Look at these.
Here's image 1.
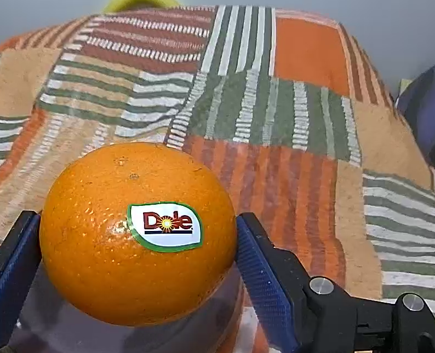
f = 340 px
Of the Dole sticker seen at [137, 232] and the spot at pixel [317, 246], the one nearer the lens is the Dole sticker seen at [137, 232].
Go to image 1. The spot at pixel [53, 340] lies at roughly 0.200 meters from the camera.
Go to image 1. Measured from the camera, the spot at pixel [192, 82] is 0.427 meters away.
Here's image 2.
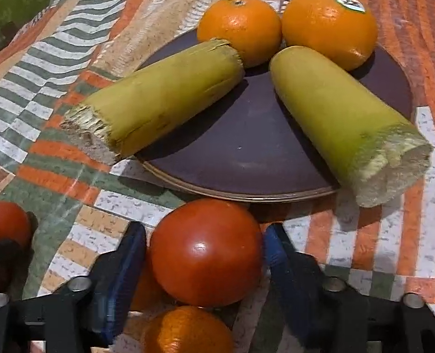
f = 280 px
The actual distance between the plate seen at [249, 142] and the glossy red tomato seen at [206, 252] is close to 0.079 meters.
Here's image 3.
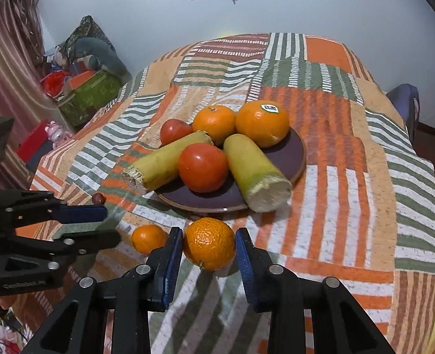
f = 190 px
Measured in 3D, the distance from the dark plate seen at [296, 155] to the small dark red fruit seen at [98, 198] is 0.267 meters.
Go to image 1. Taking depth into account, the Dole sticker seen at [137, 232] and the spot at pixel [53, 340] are 0.177 meters apart.
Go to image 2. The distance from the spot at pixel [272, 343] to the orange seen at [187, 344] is 0.040 meters.
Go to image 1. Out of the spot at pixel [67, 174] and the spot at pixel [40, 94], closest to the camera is the spot at pixel [67, 174].
